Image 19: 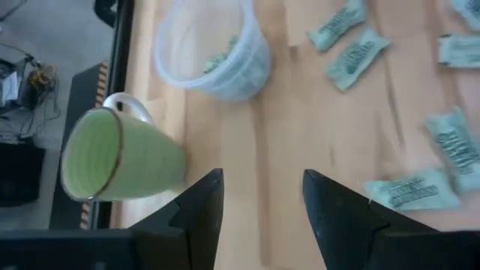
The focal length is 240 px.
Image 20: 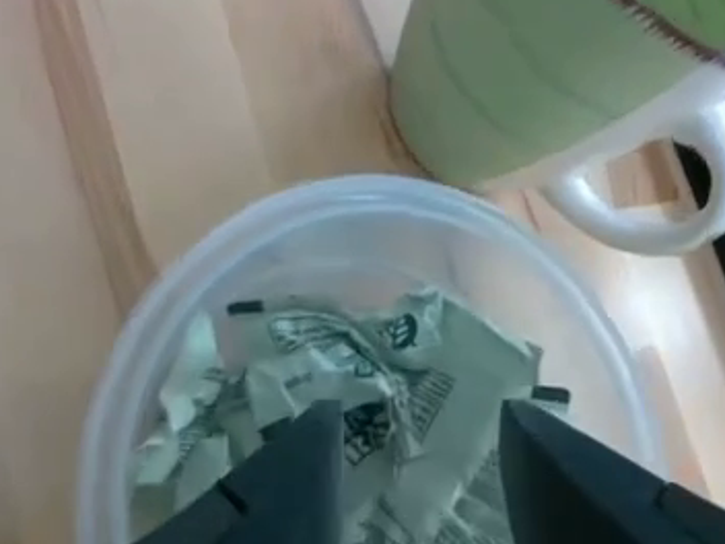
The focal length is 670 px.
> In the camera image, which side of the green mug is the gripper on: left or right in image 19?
right
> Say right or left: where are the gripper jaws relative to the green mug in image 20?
left
